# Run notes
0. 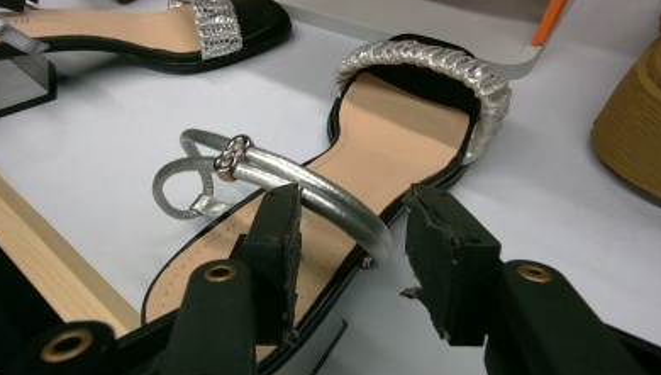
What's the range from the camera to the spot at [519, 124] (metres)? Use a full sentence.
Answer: The depth of the spot at [519, 124] is 0.22 meters.
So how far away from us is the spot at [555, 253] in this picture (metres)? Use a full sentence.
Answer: In camera coordinates, the spot at [555, 253] has a depth of 0.17 meters.
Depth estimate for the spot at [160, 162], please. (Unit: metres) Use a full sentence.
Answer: The z-distance from the camera to the spot at [160, 162] is 0.22 meters.
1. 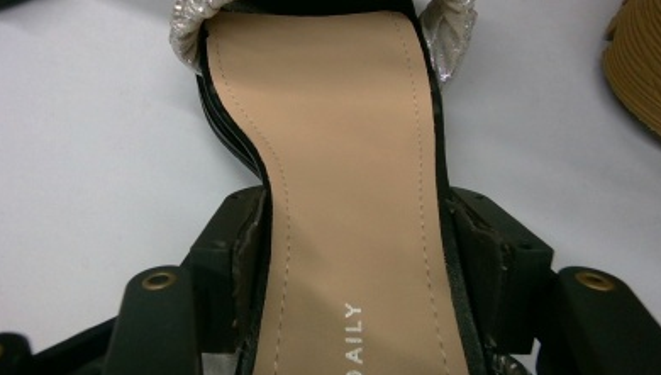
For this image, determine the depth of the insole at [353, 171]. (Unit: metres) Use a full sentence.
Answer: In this image, the depth of the insole at [353, 171] is roughly 0.09 meters.
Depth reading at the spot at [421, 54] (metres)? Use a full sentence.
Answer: The camera is separated from the spot at [421, 54] by 0.12 meters.
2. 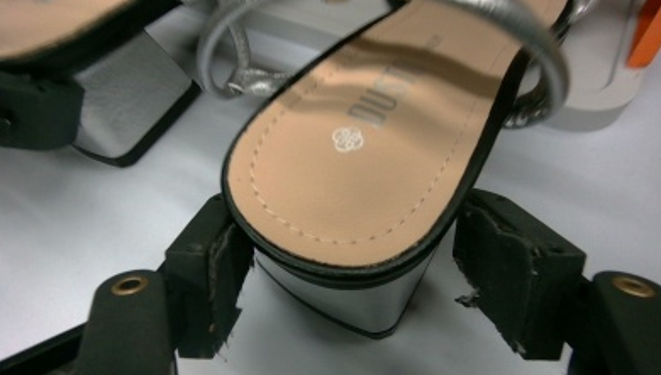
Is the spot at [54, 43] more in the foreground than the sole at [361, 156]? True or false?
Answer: False.
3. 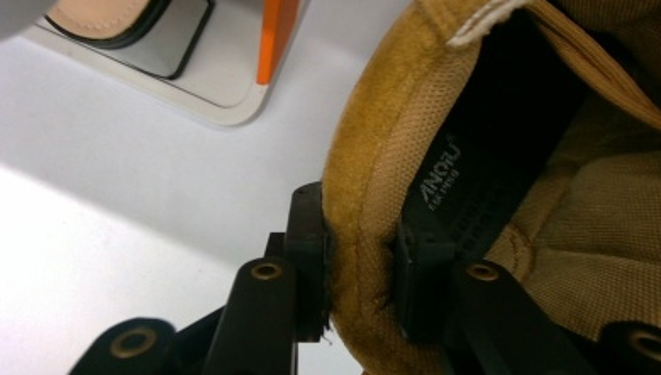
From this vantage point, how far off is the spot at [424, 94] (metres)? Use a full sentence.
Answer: The depth of the spot at [424, 94] is 0.08 meters.
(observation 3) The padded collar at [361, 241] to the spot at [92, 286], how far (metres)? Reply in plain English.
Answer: Straight-line distance, the padded collar at [361, 241] to the spot at [92, 286]: 0.21 meters.
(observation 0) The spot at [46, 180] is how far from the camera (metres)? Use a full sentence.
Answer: The spot at [46, 180] appears at a camera distance of 0.22 meters.
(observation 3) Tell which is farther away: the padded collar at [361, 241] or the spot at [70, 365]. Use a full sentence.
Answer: Looking at the padded collar at [361, 241] and the spot at [70, 365], the one further back is the spot at [70, 365].
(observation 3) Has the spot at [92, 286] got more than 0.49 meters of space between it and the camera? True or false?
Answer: False.
